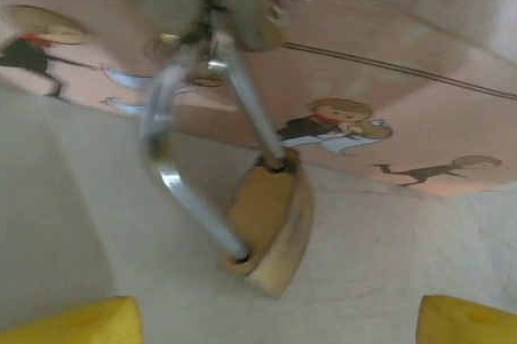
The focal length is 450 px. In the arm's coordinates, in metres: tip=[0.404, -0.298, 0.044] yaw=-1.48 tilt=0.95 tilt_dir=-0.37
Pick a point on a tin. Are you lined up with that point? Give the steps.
Tin: pixel (464, 37)
Going straight down, the gripper lands at: (233, 322)
Offset right in the image ~ 0.001 m
Offset up in the image ~ 0.039 m
Image right, in the arm's axes = (cos(yaw), sin(yaw)) = (cos(-1.48), sin(-1.48)) = (0.091, -0.996)
Image up, in the arm's axes = (-sin(yaw), cos(yaw)) = (0.996, 0.091)
Move = offset right * image right + offset up * image up = 0.001 * (0.091, -0.996) + 0.039 * (0.996, 0.091) = (0.039, 0.003) m
Target = tip + move = (0.404, -0.298) + (0.039, 0.003) = (0.443, -0.295) m
Length of the move = sqrt(0.039**2 + 0.003**2) = 0.039 m
Lined up (within 0.02 m)? 0.039 >= 0.02, so no
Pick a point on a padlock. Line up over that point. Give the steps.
Padlock: pixel (272, 225)
Going straight down, the gripper lands at: (233, 322)
Offset right in the image ~ -0.005 m (as if seen from straight overhead; perspective puts the point's pixel right of the landing spot)
Offset up in the image ~ 0.019 m
Image right, in the arm's axes = (cos(yaw), sin(yaw)) = (cos(-1.48), sin(-1.48)) = (0.091, -0.996)
Image up, in the arm's axes = (-sin(yaw), cos(yaw)) = (0.996, 0.091)
Move = offset right * image right + offset up * image up = -0.005 * (0.091, -0.996) + 0.019 * (0.996, 0.091) = (0.018, 0.007) m
Target = tip + move = (0.404, -0.298) + (0.018, 0.007) = (0.422, -0.291) m
Length of the move = sqrt(0.018**2 + 0.007**2) = 0.019 m
Lined up already (within 0.02 m)? 0.019 < 0.02, so yes
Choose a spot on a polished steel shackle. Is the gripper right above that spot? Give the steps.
Polished steel shackle: pixel (161, 162)
Going straight down, the gripper lands at: (233, 322)
Offset right in the image ~ -0.036 m
Offset up in the image ~ 0.019 m
Image right, in the arm's axes = (cos(yaw), sin(yaw)) = (cos(-1.48), sin(-1.48)) = (0.091, -0.996)
Image up, in the arm's axes = (-sin(yaw), cos(yaw)) = (0.996, 0.091)
Move = offset right * image right + offset up * image up = -0.036 * (0.091, -0.996) + 0.019 * (0.996, 0.091) = (0.016, 0.038) m
Target = tip + move = (0.404, -0.298) + (0.016, 0.038) = (0.420, -0.260) m
Length of the move = sqrt(0.016**2 + 0.038**2) = 0.041 m
Lined up (within 0.02 m)? 0.041 >= 0.02, so no
